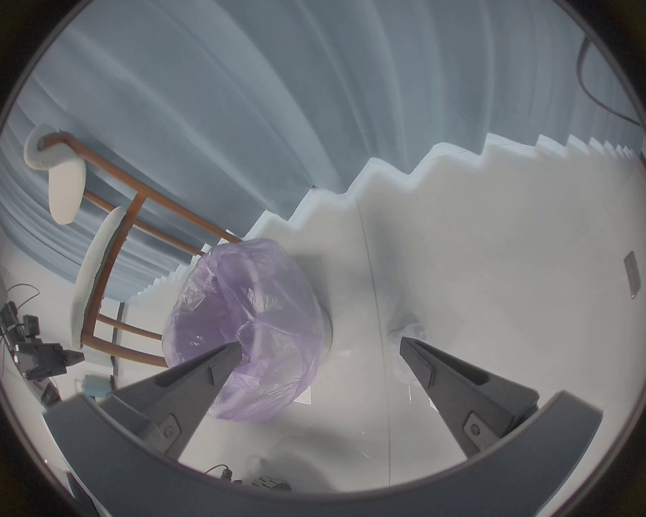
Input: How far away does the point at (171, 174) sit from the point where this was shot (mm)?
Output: The depth is 347 millimeters.
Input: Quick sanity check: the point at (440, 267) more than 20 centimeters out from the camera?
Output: Yes
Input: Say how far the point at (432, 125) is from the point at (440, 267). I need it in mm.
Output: I get 360 millimeters.
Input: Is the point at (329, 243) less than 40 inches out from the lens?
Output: Yes
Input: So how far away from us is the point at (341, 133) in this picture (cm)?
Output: Looks like 34.0 centimeters.
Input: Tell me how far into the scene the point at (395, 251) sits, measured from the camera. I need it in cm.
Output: The camera is 36.8 centimeters from the point at (395, 251).
